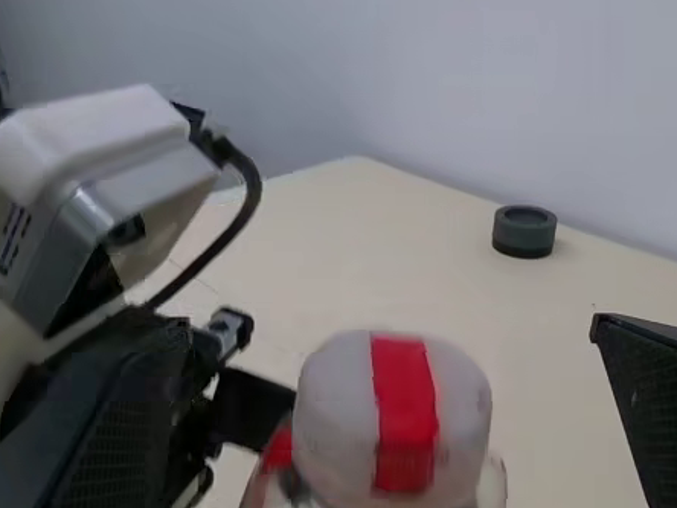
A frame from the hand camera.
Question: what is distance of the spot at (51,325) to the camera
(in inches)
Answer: 5.2 inches

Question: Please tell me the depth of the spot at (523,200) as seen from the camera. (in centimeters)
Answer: 73.3 centimeters

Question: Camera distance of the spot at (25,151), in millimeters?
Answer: 114 millimeters

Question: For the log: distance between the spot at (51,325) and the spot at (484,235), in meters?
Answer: 0.576 meters

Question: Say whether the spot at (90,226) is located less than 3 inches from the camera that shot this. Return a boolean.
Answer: false

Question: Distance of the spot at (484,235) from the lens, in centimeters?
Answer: 66.3 centimeters

